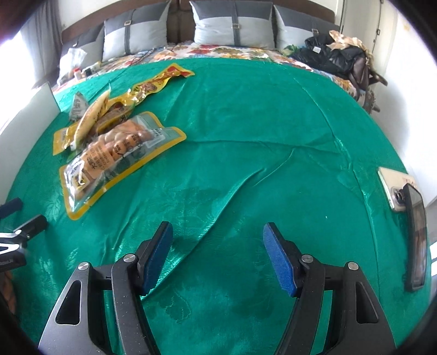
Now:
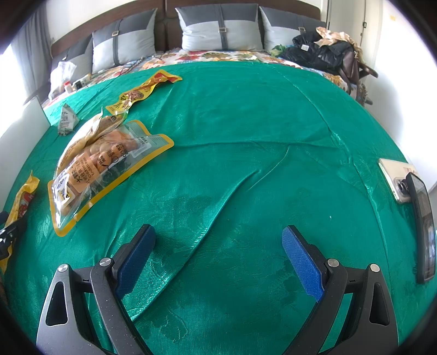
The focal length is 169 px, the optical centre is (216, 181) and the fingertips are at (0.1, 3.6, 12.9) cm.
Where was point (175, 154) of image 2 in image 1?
[187, 148]
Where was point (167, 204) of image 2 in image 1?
[179, 195]
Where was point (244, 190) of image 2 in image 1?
[250, 186]
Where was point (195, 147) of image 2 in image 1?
[207, 143]
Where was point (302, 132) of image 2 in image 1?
[308, 135]
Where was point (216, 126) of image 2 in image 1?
[227, 124]
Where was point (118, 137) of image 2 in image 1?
[132, 127]
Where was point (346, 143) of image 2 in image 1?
[348, 150]
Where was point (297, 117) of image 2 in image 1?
[304, 120]
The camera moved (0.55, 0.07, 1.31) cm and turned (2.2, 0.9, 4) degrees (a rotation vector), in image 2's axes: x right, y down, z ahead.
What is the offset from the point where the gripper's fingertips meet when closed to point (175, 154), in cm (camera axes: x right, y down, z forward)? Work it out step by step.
Match in image 1: (187, 148)
Lens distortion: small
Corrected for the turn = (187, 148) rotated by (-2.2, -0.9, -4) degrees = (182, 157)
Parallax in x = 182 - 175 = 7 px, too small to triangulate
Depth ≈ 16.5 cm
Right of the camera = (x - centre x) × depth / focal length = (175 - 216) × 16.5 / 169 = -4.0 cm
Down from the camera = (y - centre y) × depth / focal length = (154 - 181) × 16.5 / 169 = -2.6 cm
Offset = (right, down, depth) - fingertips = (-4.0, -2.6, 16.5) - (0.1, 3.6, 12.9) = (-4.1, -6.2, 3.6) cm
Would closing now pinch that exact spot? no
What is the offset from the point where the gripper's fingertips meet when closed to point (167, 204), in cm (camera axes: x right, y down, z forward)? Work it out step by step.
Match in image 1: (179, 195)
Lens distortion: too large to triangulate
Depth ≈ 13.1 cm
Right of the camera ≈ -3.9 cm
Down from the camera ≈ 1.9 cm
Offset = (right, down, depth) - fingertips = (-3.9, 1.9, 13.1) - (0.1, 3.6, 12.9) = (-4.0, -1.7, 0.2) cm
Would closing now pinch that exact spot? maybe
